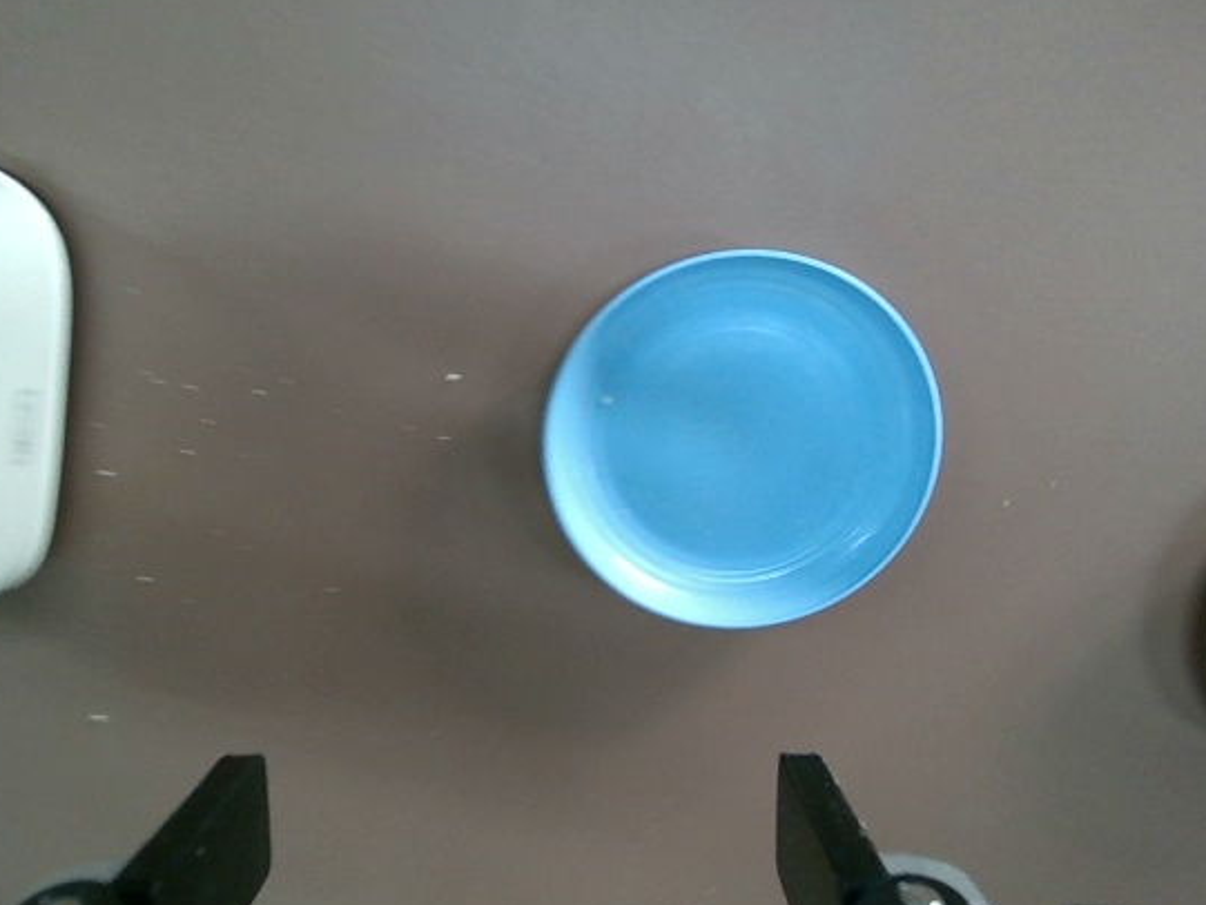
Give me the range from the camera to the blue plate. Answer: 44.7 cm
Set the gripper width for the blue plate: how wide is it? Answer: 19.7 cm
